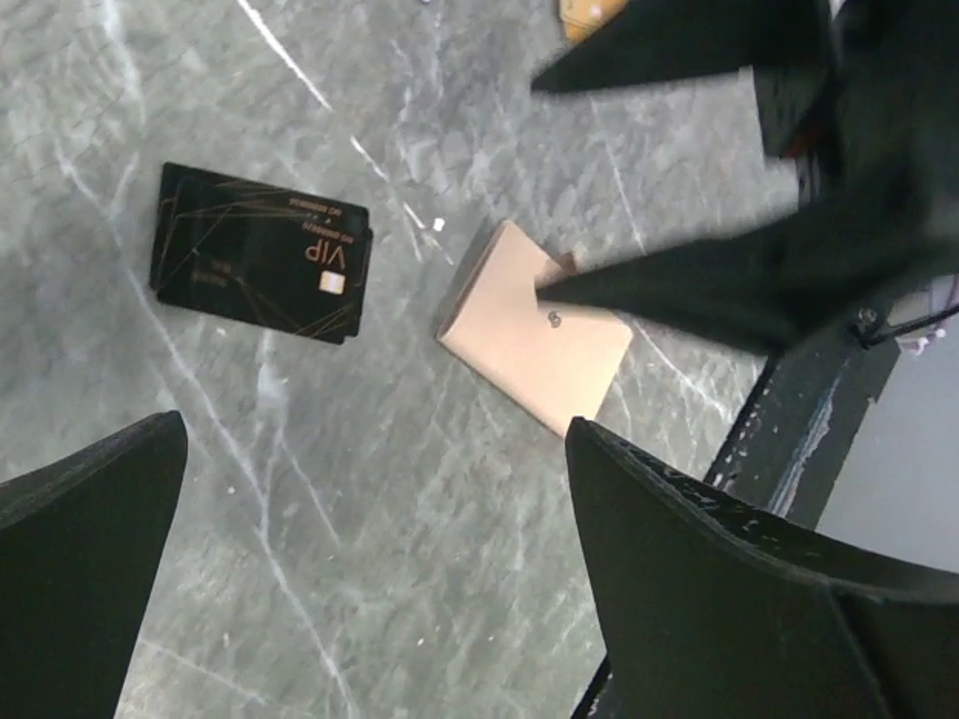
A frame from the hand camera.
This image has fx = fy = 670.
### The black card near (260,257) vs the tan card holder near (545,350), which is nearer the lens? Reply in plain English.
Comparing how far the black card near (260,257) and the tan card holder near (545,350) are from the camera, the nearer is the black card.

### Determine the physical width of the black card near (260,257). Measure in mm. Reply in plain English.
The physical width of the black card near (260,257) comes out to 62 mm.

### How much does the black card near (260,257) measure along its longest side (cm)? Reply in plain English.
The maximum extent of the black card near (260,257) is roughly 9.6 cm.

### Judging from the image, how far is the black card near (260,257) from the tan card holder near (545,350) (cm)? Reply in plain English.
Between the black card near (260,257) and the tan card holder near (545,350), the distance is 15.9 cm.

